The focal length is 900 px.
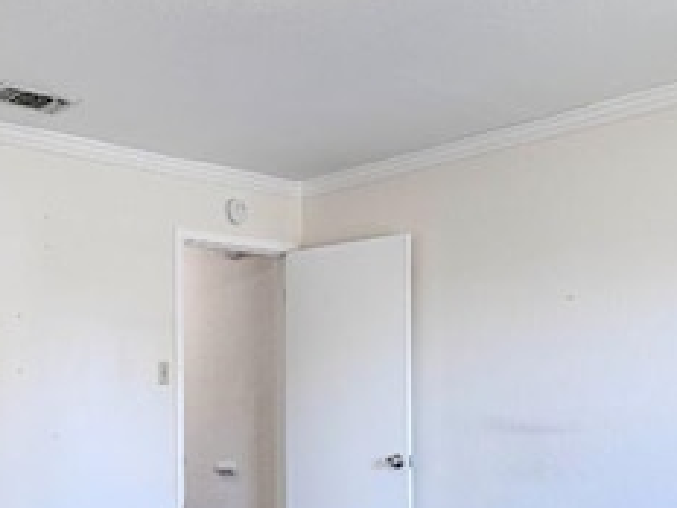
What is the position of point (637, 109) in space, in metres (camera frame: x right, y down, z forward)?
(1.10, -0.53, 3.95)

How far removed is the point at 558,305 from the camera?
410 cm

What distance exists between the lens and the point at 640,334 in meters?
3.86

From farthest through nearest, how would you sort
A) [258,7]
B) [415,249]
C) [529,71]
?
[415,249], [529,71], [258,7]

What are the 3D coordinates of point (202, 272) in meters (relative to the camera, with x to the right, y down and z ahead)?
(-0.87, 0.12, 5.73)

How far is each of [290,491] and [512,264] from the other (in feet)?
5.51

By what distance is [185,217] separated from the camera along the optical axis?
451 cm

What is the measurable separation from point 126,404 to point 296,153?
56.9 inches

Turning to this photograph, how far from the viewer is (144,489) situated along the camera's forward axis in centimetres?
412

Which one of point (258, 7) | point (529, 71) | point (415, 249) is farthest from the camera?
point (415, 249)

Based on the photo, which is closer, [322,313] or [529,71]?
[529,71]

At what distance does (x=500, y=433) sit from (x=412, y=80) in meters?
1.63

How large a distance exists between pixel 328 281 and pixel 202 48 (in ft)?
6.41

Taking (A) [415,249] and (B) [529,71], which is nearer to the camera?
(B) [529,71]

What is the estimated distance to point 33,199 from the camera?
151 inches

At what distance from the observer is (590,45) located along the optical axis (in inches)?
131

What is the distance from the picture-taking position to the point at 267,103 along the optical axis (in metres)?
3.68

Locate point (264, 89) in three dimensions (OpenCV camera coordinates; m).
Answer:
(-0.30, -0.60, 3.51)

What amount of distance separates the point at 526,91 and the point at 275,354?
211 cm

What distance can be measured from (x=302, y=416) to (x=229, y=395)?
80cm

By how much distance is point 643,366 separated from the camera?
12.6 ft

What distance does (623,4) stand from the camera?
3025 mm
